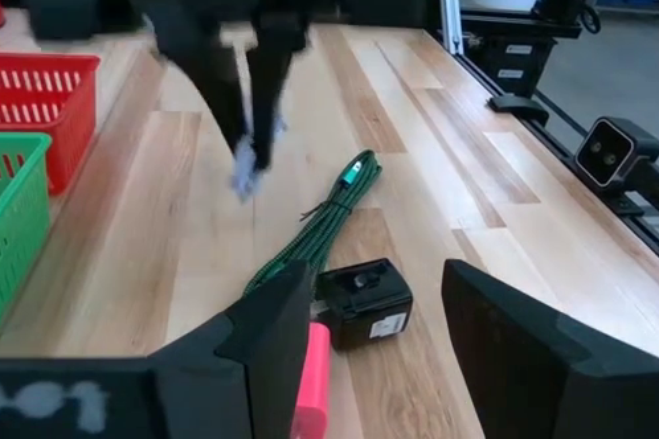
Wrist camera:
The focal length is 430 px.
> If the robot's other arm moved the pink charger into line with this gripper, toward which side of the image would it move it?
right
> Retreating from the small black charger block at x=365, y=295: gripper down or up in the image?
up
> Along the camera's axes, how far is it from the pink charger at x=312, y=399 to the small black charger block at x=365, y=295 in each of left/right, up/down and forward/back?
right by 2.2 cm, then up by 3.0 cm, then forward by 4.5 cm
